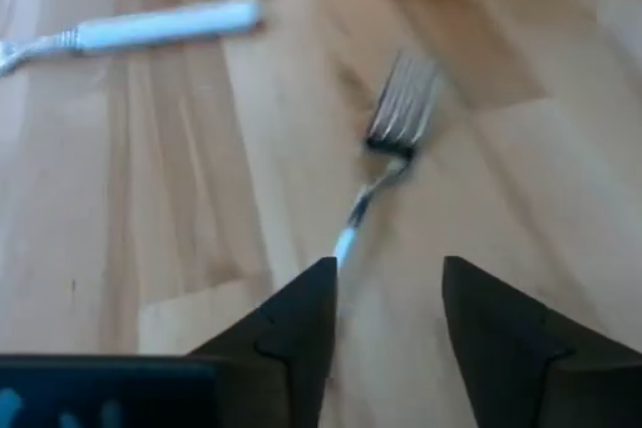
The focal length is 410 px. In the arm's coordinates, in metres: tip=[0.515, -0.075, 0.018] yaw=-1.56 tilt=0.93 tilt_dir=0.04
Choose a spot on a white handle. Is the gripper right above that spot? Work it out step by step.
White handle: pixel (228, 15)
Spot straight below the gripper: (393, 306)
Offset right in the image ≈ -0.074 m
Offset up in the image ≈ 0.141 m
Image right, in the arm's axes = (cos(yaw), sin(yaw)) = (cos(-1.56), sin(-1.56)) = (0.011, -1.000)
Image up, in the arm's axes = (-sin(yaw), cos(yaw)) = (1.000, 0.011)
Move = offset right · image right + offset up · image up = -0.074 · (0.011, -1.000) + 0.141 · (1.000, 0.011) = (0.140, 0.076) m
New position = tip + move = (0.515, -0.075) + (0.140, 0.076) = (0.655, 0.001) m
Distance to move = √(0.140² + 0.076²) = 0.159 m
Lined up (within 0.02 m)? 0.159 ≥ 0.02, so no
